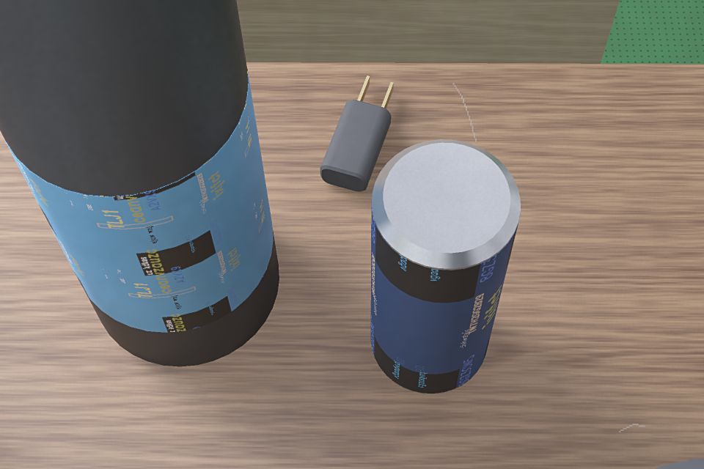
**Question:** If I'm looking through this camera, how far away is the spot at pixel column 336, row 141 (centimeters)? Round it.
**Answer:** 54

**Question:** Compared with the spot at pixel column 241, row 281, is the plug at column 356, row 142 closer to the camera?
**Answer:** no

**Question:** Kindly provide the distance between the plug at column 356, row 142 and the spot at pixel column 124, row 198. Report lengths in centimeters. Round it.
**Answer:** 19

